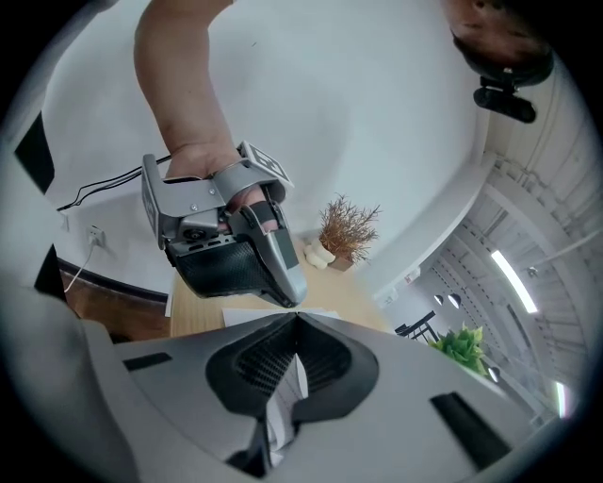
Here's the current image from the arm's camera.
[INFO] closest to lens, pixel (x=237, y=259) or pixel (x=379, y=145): Pixel (x=237, y=259).
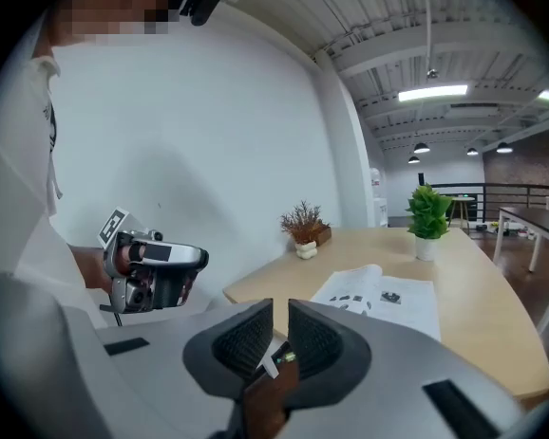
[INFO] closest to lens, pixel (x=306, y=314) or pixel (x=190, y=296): Pixel (x=306, y=314).
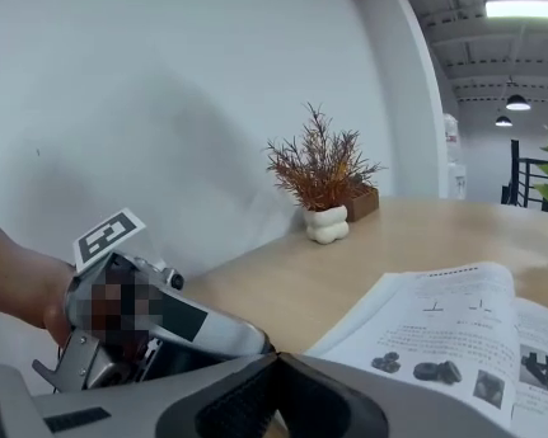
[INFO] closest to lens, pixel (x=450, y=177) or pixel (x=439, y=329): Pixel (x=439, y=329).
